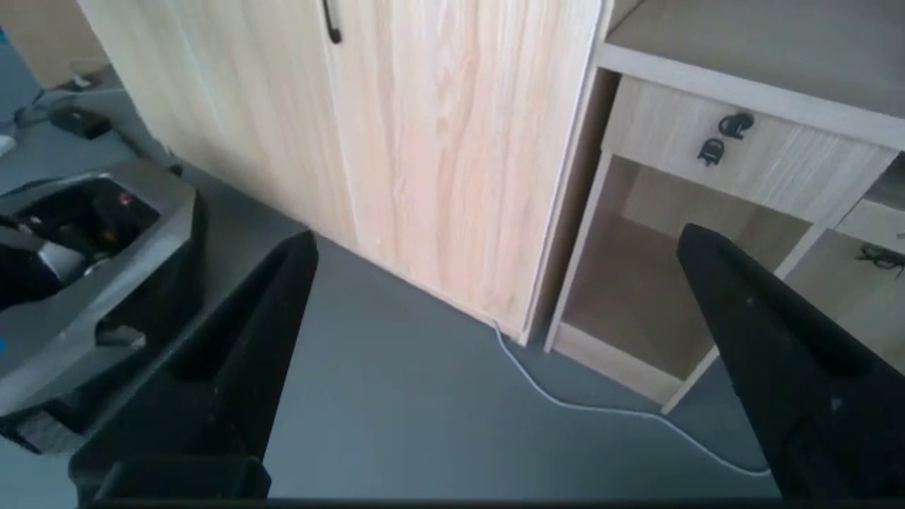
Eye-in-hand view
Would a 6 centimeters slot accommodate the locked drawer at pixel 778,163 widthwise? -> no
